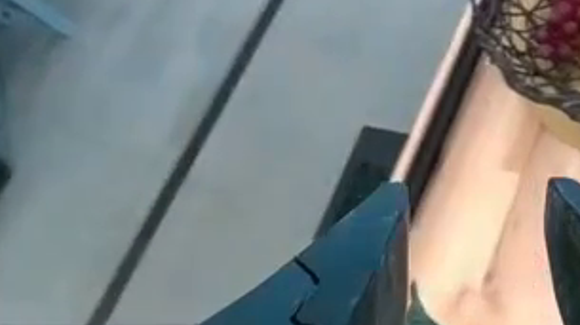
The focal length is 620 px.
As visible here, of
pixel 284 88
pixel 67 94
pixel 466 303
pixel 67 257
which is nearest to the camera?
pixel 466 303

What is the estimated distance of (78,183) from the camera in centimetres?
243.8

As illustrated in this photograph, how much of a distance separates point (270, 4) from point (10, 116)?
4.297 ft

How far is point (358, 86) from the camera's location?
1.895 meters

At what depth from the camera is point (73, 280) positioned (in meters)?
2.220

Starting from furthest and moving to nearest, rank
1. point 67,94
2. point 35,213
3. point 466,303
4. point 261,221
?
point 67,94, point 35,213, point 261,221, point 466,303

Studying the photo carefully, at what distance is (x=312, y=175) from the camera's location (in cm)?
184.4

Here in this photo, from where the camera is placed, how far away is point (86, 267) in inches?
87.15

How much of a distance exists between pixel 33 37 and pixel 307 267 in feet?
10.949

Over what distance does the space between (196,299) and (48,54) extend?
5.335 ft

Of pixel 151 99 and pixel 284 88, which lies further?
pixel 151 99

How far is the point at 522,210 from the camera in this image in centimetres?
57.1

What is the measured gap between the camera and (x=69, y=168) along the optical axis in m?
2.516

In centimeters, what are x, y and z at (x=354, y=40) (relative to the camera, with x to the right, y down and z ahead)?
(21.2, -39.6, 198.8)

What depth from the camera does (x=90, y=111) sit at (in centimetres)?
261.4

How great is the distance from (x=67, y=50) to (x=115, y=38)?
0.281m

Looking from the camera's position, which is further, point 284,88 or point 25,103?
point 25,103

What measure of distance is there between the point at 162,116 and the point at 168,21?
48.2 cm

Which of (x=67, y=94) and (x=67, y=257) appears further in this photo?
(x=67, y=94)

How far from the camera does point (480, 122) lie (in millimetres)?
638

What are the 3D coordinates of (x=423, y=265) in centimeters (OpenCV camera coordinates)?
(13.2, 10.2, 60.9)

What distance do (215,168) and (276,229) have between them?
1.186ft

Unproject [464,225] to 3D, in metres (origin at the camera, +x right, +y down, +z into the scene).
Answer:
(0.173, 0.063, 0.600)
